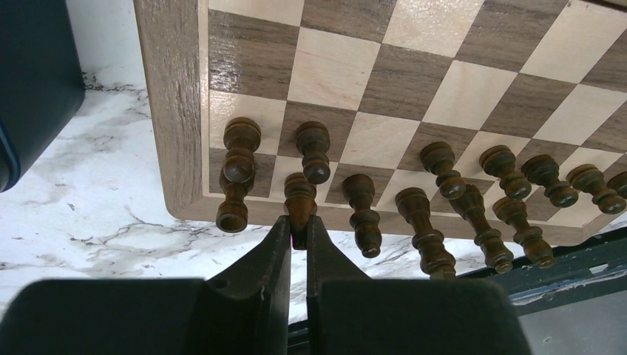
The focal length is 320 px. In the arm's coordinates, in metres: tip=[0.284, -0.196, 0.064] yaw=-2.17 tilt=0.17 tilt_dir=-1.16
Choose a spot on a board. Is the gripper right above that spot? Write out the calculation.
Board: pixel (473, 74)
Going straight down, the gripper lands at: (297, 186)
Gap right in the picture ~ 0.073 m
Gap up in the picture ~ 0.060 m
Picture right, in the arm's axes = (cos(yaw), sin(yaw)) = (cos(-2.17), sin(-2.17)) = (-0.564, -0.826)
Picture up, in the arm's axes = (-sin(yaw), cos(yaw)) = (0.826, -0.564)
Move = gap right * picture right + gap up * picture up = 0.073 * (-0.564, -0.826) + 0.060 * (0.826, -0.564) = (0.008, -0.094) m
New position = tip + move = (0.284, -0.196) + (0.008, -0.094) = (0.292, -0.290) m
Distance to move = sqrt(0.008**2 + (-0.094)**2) = 0.094 m
Lined up (within 0.02 m)? 0.094 >= 0.02, so no
